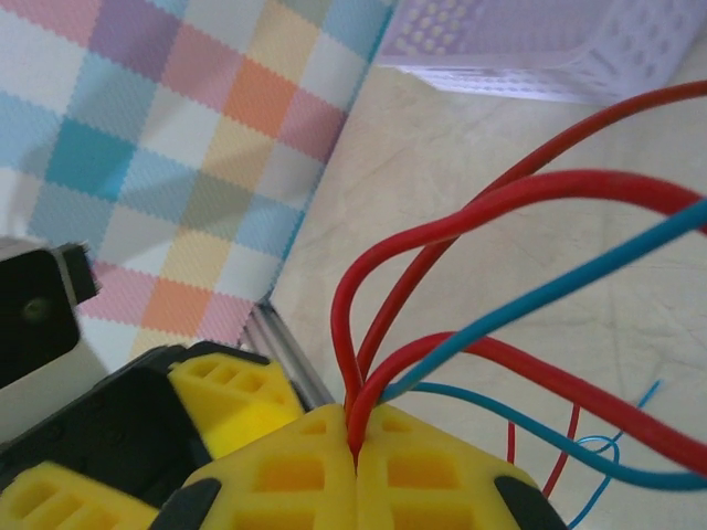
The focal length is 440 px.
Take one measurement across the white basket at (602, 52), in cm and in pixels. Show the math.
True size ≈ 25.4 cm
Opposite edges: (379, 52), (685, 52)
Apparent size = 685 − 379 = 306 px
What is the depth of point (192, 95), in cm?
59.9
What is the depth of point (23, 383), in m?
0.15
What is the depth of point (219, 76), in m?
0.60
